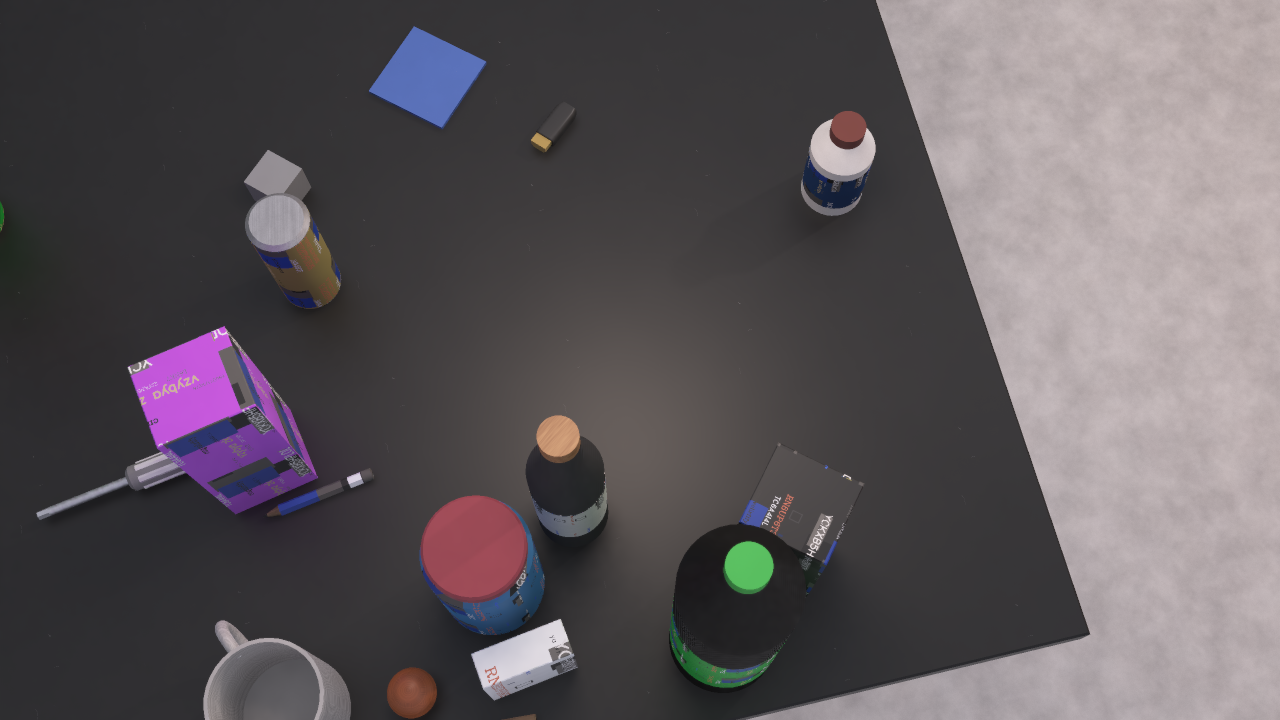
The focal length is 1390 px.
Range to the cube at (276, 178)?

125.4cm

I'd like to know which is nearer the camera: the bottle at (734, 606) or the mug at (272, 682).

the bottle

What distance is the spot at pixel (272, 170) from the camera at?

125.7cm

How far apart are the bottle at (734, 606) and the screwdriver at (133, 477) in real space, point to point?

57.1cm

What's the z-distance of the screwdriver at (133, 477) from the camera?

117.7cm

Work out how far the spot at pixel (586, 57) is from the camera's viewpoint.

133.9cm

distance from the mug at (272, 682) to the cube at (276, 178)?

44.3cm

